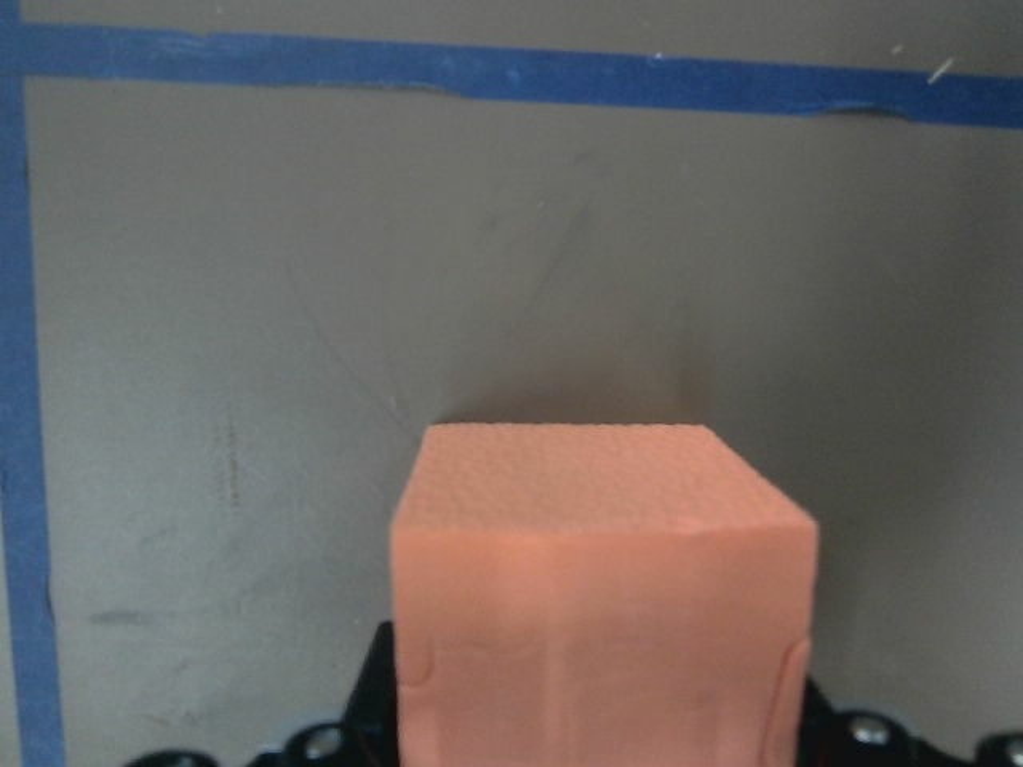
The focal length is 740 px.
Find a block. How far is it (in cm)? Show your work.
Pixel: (605, 582)
Edge pixels: (394, 595), (811, 595)
Size in pixels = 811 − 394 = 417 px
Real size ≈ 5.9 cm
Depth = focal length × real size / size in pixels = 740 × 5.9 / 417 = 10.5 cm
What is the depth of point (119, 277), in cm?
15.3
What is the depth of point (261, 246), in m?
0.152
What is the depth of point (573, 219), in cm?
15.3
